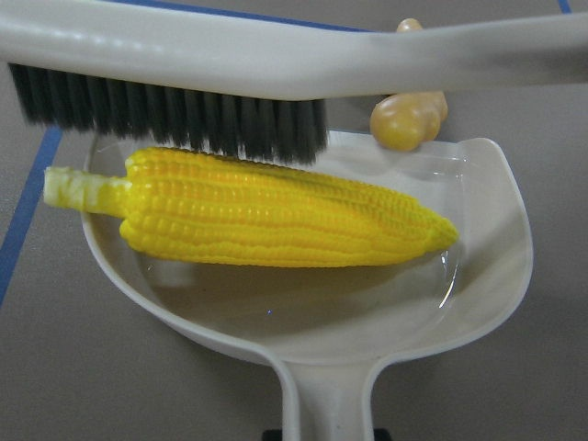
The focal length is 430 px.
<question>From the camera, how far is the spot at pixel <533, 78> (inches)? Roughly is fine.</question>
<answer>6</answer>
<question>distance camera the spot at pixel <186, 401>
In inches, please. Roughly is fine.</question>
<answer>8</answer>
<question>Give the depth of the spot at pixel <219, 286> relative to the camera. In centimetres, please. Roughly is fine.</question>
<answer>23</answer>
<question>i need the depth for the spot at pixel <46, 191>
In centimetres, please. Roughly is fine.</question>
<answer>17</answer>
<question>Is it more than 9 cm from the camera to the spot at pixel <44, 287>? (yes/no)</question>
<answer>Yes.</answer>
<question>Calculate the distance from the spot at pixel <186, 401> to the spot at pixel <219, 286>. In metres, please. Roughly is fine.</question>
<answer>0.06</answer>
